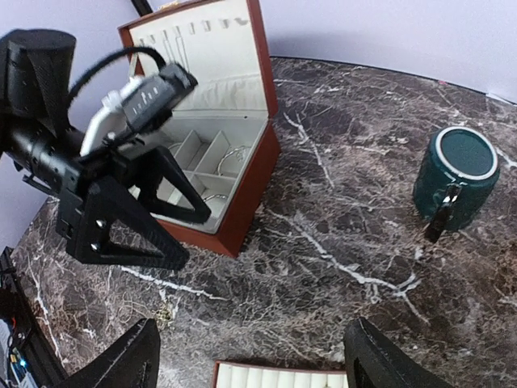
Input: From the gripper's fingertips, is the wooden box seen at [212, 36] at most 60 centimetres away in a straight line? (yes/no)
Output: yes
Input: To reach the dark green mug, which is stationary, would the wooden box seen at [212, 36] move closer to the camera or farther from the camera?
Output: closer
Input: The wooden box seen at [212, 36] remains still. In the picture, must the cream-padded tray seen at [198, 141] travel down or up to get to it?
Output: up
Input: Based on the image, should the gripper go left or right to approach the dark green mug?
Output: right
